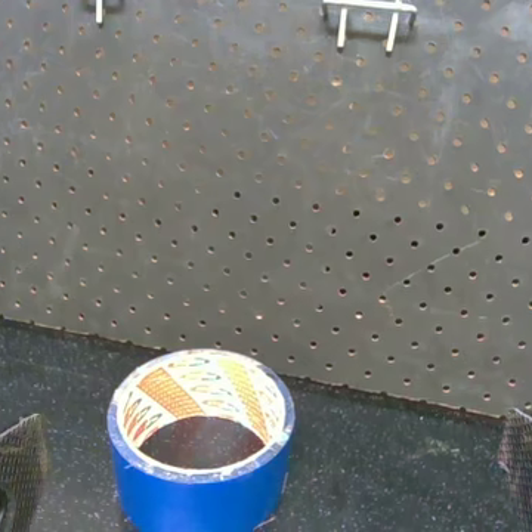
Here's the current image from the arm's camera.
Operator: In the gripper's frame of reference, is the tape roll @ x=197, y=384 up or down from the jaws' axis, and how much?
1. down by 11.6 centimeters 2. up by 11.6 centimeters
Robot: 1
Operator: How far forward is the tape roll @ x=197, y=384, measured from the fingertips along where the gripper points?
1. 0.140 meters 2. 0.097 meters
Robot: 1
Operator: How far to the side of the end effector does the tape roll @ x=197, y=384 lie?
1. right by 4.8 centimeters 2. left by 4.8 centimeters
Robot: 2
